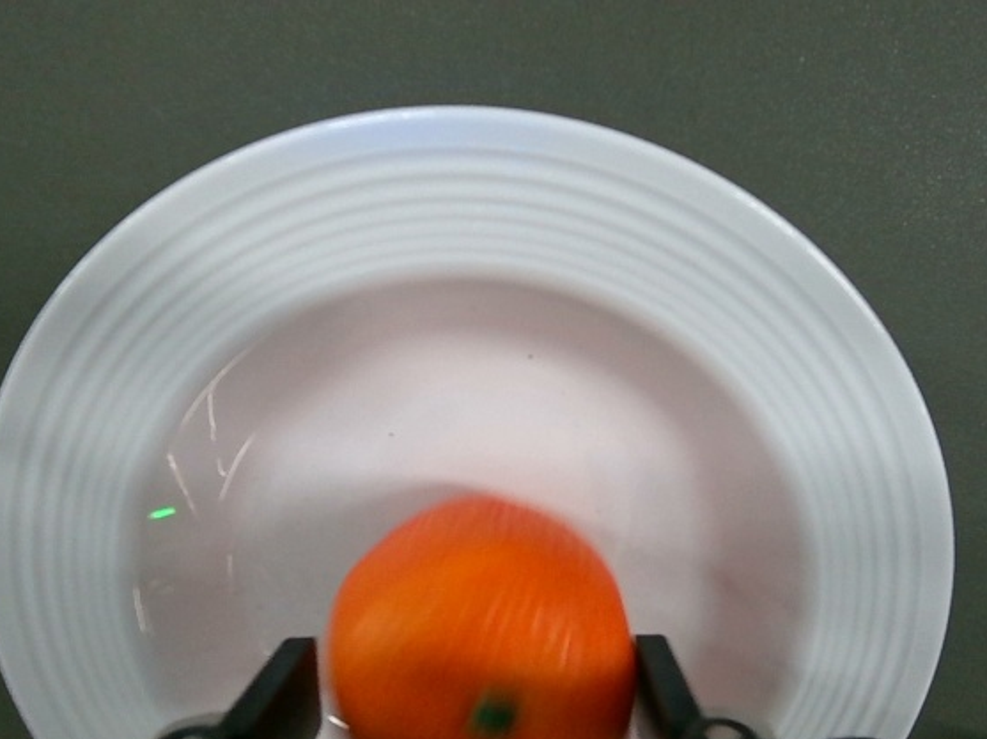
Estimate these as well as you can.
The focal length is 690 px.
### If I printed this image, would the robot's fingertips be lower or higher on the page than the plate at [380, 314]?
lower

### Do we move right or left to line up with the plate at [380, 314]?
left

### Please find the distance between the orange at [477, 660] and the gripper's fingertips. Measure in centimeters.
4.3 centimeters

